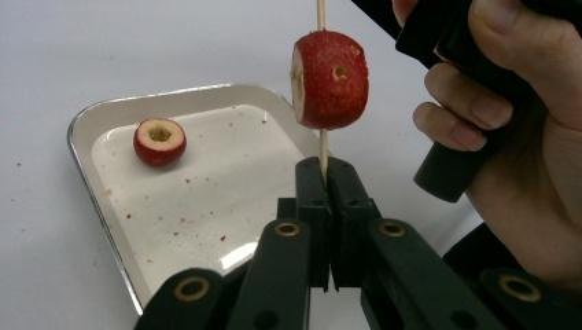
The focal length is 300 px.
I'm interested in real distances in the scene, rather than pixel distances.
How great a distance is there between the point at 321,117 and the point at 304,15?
38.1 cm

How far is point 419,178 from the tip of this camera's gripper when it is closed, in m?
0.067

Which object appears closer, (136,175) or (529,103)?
(529,103)

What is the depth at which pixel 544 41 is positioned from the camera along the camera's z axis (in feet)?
0.285

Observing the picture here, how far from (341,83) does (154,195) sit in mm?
134

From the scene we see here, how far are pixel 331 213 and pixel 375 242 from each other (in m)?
0.018

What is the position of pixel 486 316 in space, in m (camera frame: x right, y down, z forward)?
(0.031, 0.024, 0.046)

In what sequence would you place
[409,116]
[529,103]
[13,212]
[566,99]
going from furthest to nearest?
[409,116] > [13,212] > [529,103] > [566,99]

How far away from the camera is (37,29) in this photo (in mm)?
219

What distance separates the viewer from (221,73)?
267 mm

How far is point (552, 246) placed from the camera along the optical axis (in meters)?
0.126

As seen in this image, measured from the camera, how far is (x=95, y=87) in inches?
8.11

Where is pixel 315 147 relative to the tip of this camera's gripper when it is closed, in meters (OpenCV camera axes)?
(0.009, -0.021, 0.117)

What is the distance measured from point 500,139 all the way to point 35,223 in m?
0.218

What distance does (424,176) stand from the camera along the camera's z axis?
0.147 meters

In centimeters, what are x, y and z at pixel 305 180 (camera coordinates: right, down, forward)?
(0.4, 0.5, 9.0)

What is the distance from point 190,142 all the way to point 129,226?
6.9cm

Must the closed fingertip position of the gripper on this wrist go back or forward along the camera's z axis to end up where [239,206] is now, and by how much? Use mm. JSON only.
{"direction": "forward", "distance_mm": 73}

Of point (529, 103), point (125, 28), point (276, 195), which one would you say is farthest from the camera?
point (125, 28)

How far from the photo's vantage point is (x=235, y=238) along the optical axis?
0.567ft

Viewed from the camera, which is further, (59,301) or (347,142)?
(347,142)

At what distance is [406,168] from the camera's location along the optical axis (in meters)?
0.282

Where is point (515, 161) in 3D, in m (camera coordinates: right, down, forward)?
(0.102, -0.002, 0.134)

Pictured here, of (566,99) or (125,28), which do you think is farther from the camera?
(125,28)

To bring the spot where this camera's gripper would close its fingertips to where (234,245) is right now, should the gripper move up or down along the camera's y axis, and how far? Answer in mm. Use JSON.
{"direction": "down", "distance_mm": 38}

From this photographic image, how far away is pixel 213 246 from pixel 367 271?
112 millimetres

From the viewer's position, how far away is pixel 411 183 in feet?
0.888
